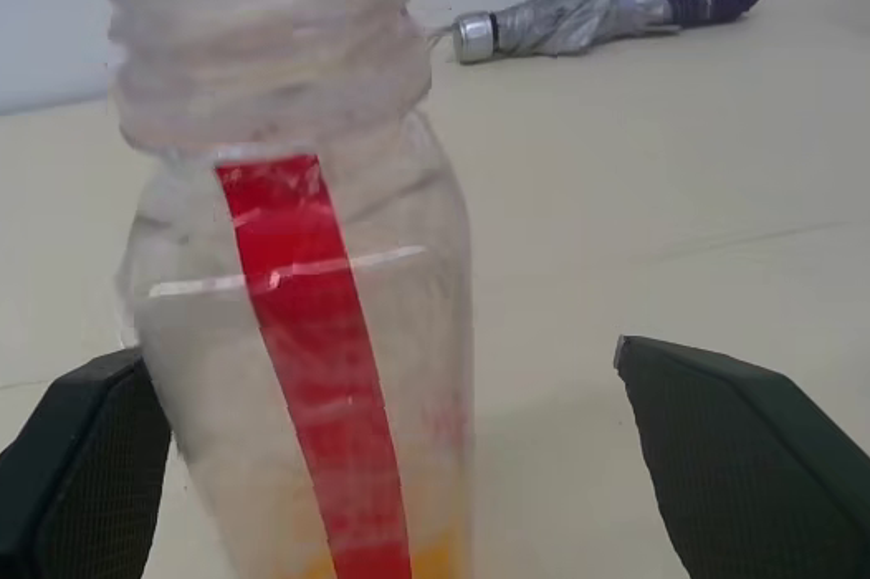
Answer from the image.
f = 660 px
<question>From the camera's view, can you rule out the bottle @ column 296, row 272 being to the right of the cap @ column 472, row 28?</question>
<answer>yes</answer>
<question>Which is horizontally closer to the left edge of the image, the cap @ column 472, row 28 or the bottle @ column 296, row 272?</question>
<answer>the bottle</answer>
